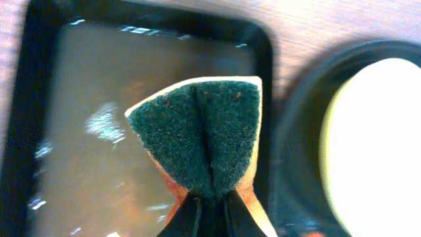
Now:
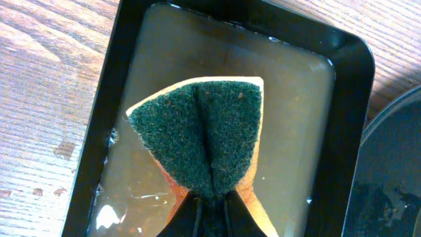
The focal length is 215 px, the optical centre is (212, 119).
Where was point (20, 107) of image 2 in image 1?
out of view
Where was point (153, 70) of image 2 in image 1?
[77, 81]
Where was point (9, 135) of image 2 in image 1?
out of view
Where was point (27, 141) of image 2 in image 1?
out of view
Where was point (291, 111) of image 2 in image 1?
hidden
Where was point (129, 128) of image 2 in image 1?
[61, 137]
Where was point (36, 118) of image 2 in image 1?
out of view
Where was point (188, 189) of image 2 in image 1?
on the gripper
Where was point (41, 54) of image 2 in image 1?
out of view
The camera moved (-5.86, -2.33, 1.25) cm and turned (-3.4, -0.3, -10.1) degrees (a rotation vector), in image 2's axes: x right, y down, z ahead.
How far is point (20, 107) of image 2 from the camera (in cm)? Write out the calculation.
In image 1: out of view, so can't triangulate
Depth by eye ≈ 14.7 cm
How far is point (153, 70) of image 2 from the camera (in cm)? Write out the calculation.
In image 1: (77, 81)
Lens distortion: small
With the camera's turn undone = (77, 81) rotated by (3.4, 0.3, 10.1) degrees = (86, 44)
Shift in x = 86 - 153 = -67 px
Pixels from centre = 86 - 212 = -126 px
Depth = (focal length * move right - pixels from centre * move ahead) / shift = (215 * (-5.86) - (-126) * 1.25) / (-67) = (-1259.9 - (-157.5)) / (-67) = -1102.4 / (-67) = 16.5 cm
